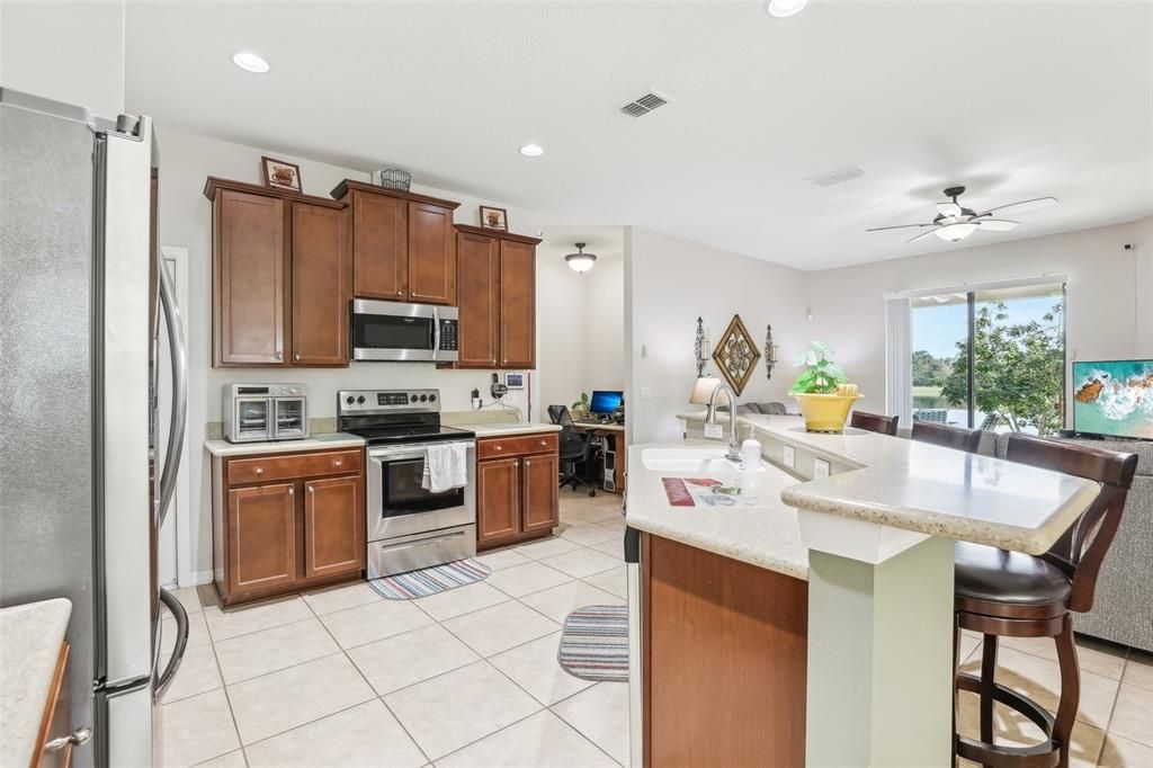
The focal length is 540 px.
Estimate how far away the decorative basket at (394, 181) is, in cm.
371.5
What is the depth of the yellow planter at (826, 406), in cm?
226.2
